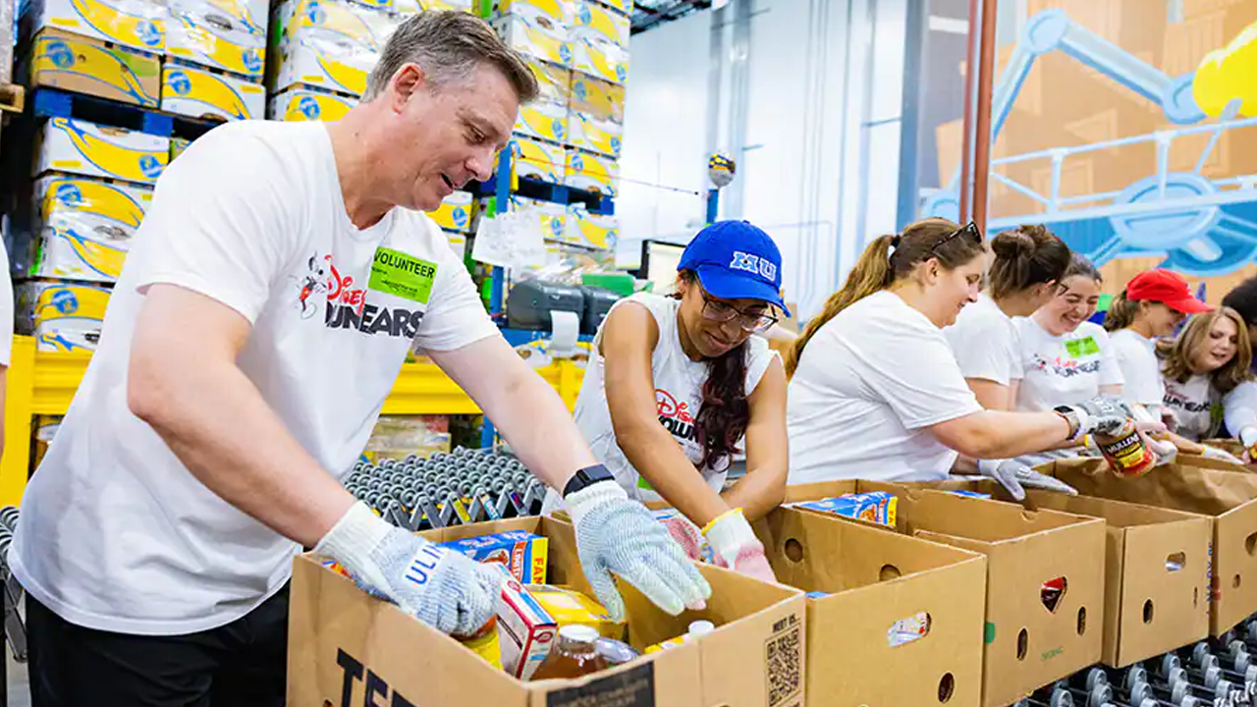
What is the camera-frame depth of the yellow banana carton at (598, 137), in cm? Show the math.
Edges: (567, 125), (622, 142)
Physical size parallel to the image plane ~ 31.0 cm
Size in the image = sqrt((622 - 567)**2 + (142 - 125)**2) = 58 px
Focal length ~ 910 px
Depth = focal length * physical size / size in the image = 910 * 31.0 / 58 = 486.4 cm
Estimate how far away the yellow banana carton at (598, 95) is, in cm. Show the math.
Edges: (570, 90), (625, 105)
Physical size parallel to the image plane ~ 30.4 cm
Size in the image = sqrt((625 - 570)**2 + (105 - 90)**2) = 57 px
Depth = focal length * physical size / size in the image = 910 * 30.4 / 57 = 485.3 cm
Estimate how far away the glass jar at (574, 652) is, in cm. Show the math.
Edges: (537, 666), (607, 666)
Physical size parallel to the image plane ~ 7.1 cm
Size in the image = 607 - 537 = 70 px
Depth = focal length * physical size / size in the image = 910 * 7.1 / 70 = 92.3 cm
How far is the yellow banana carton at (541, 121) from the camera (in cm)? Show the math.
Edges: (518, 114), (567, 125)
Physical size parallel to the image plane ~ 25.9 cm
Size in the image = sqrt((567 - 518)**2 + (125 - 114)**2) = 50 px
Depth = focal length * physical size / size in the image = 910 * 25.9 / 50 = 471.4 cm
